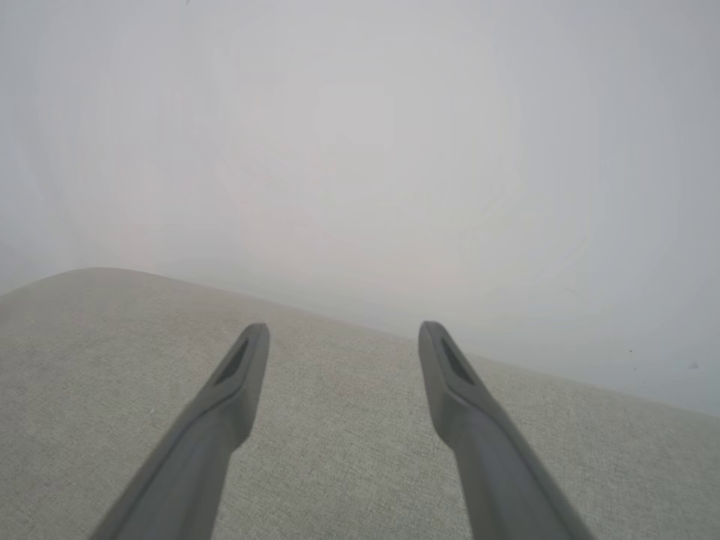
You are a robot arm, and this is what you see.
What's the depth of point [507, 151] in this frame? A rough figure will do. Point [507, 151] sits 41 centimetres from the camera.
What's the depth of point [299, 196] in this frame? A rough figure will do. Point [299, 196] sits 52 centimetres from the camera.
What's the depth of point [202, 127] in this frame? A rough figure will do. Point [202, 127] sits 53 centimetres from the camera.
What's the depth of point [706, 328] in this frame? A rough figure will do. Point [706, 328] sits 41 centimetres from the camera.
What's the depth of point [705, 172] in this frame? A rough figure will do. Point [705, 172] sits 36 centimetres from the camera.
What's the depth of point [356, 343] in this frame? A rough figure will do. Point [356, 343] sits 36 centimetres from the camera.
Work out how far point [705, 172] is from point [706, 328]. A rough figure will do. Measured in 3D, the distance from point [705, 172] to point [706, 328] is 17 centimetres.
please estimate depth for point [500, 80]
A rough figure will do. From where the picture was taken, point [500, 80] is about 38 centimetres away.
